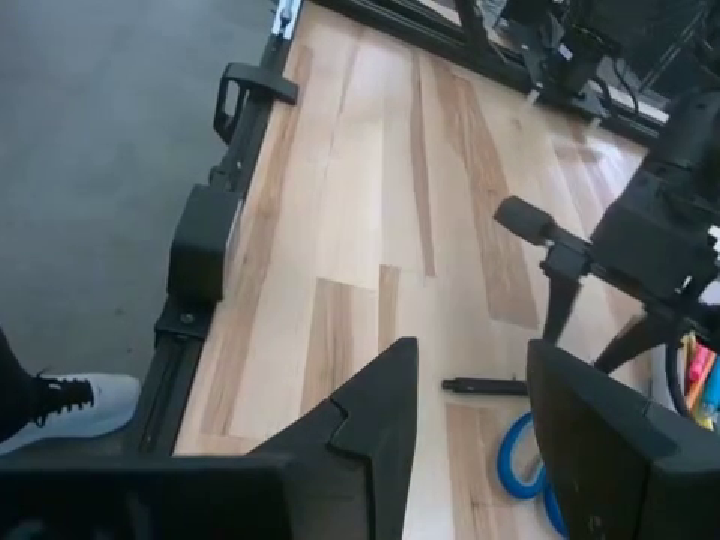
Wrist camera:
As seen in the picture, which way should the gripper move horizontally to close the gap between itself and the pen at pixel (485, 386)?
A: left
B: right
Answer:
B
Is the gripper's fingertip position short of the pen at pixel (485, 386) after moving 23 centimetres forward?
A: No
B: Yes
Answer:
A
